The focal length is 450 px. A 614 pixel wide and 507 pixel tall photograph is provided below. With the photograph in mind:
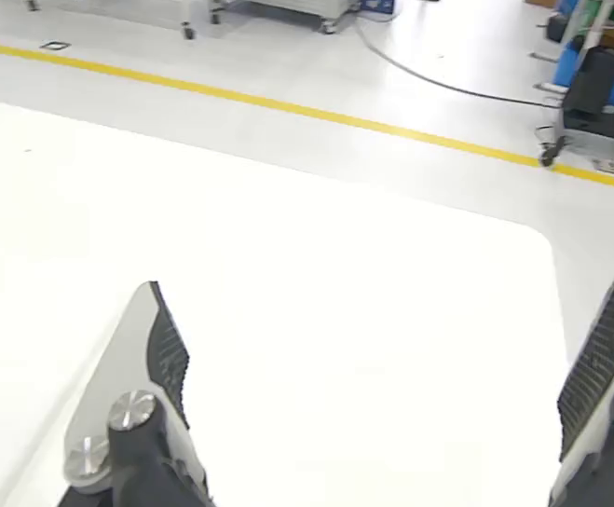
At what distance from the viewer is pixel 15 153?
493 millimetres

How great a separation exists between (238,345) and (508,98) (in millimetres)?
2300

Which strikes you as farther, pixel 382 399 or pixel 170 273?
pixel 170 273

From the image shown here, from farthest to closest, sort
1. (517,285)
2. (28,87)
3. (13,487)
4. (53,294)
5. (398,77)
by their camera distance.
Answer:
(398,77) → (28,87) → (517,285) → (53,294) → (13,487)

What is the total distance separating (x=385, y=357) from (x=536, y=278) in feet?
0.630

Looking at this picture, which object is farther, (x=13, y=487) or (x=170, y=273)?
(x=170, y=273)

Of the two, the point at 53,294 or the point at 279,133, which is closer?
the point at 53,294

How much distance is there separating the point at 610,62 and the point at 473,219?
1819mm

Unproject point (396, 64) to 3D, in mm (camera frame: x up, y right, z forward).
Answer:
(1027, 492, 2340)

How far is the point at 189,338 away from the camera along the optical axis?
1.131 ft

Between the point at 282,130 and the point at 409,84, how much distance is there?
81.8 cm

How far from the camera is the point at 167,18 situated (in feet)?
8.414

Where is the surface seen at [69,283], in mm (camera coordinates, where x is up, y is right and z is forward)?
(-24, -190, 373)

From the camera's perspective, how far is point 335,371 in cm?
33.2

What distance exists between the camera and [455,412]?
314 mm

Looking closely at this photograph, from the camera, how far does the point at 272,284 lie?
1.269 ft

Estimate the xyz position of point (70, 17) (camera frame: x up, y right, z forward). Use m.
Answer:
(1.298, -1.291, 2.486)

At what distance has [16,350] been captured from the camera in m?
0.326

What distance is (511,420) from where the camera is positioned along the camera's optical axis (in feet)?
1.022

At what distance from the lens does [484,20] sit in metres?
2.995

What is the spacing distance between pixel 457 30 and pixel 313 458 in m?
3.147

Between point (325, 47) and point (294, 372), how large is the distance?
245.3 cm

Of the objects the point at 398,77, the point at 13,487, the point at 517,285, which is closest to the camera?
the point at 13,487
